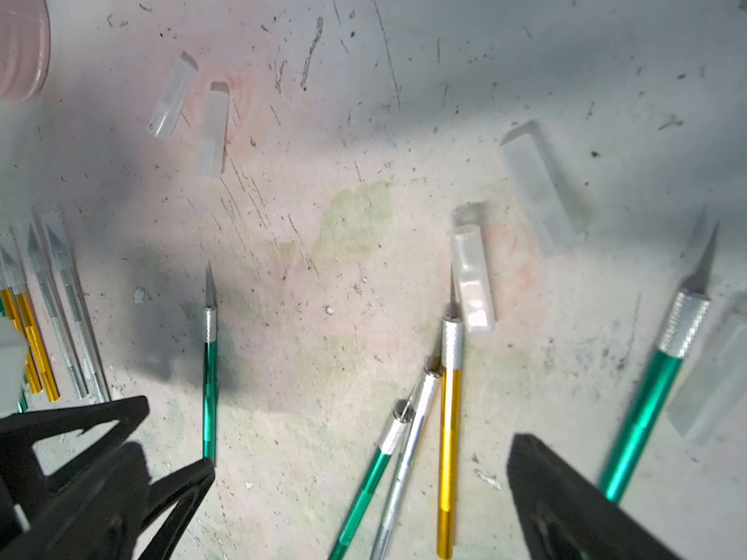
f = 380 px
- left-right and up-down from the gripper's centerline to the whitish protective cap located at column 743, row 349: 13.0 centimetres right, 0.8 centimetres up
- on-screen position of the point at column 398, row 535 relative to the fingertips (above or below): below
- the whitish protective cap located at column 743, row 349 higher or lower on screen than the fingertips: higher
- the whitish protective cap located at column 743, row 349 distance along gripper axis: 2.8 centimetres
